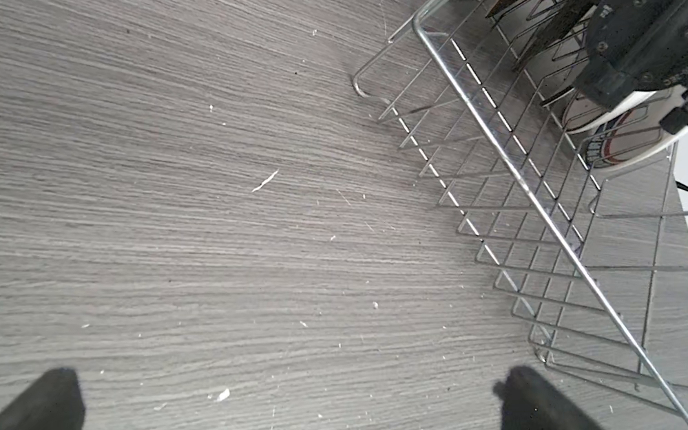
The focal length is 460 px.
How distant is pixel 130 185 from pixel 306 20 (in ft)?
0.60

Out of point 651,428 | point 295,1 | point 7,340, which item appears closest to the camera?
point 7,340

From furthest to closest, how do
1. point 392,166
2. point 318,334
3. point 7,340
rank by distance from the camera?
point 392,166, point 318,334, point 7,340

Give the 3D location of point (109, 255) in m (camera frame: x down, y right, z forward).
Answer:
(0.019, -0.121, 0.231)

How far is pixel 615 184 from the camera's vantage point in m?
0.61

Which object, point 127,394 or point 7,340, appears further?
point 127,394

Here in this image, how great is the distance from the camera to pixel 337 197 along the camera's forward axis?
0.33 m

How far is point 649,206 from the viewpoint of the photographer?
0.66m

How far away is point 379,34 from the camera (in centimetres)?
39.2

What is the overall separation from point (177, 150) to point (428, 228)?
0.695 feet

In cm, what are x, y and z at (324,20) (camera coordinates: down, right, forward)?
(-14.6, -1.6, 35.3)

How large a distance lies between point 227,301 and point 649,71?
0.858ft

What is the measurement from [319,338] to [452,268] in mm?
140

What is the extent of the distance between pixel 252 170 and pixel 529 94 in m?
0.36

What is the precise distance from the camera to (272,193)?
0.981 feet

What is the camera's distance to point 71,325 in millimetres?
217

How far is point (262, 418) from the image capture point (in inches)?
10.82

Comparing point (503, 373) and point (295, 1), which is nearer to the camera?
point (295, 1)

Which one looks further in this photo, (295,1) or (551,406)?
(295,1)

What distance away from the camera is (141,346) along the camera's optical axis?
0.778 feet

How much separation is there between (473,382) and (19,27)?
37.8cm

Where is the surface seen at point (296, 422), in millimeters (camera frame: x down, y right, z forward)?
(110, -30, 289)

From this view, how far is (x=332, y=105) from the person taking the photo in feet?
1.13
